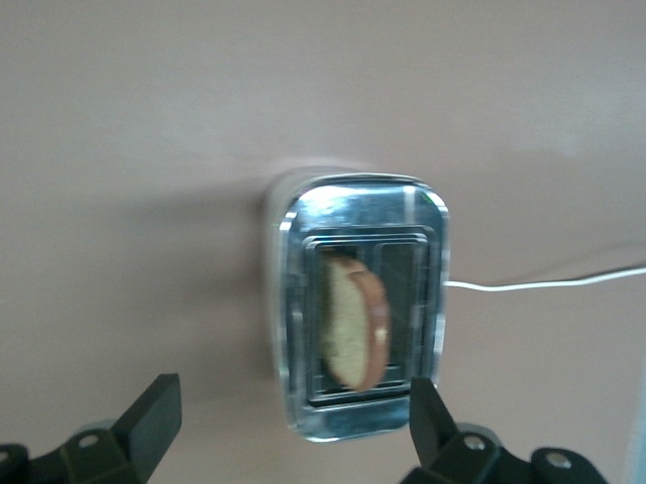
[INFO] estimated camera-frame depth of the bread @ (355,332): 30.9 cm
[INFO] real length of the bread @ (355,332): 10.5 cm
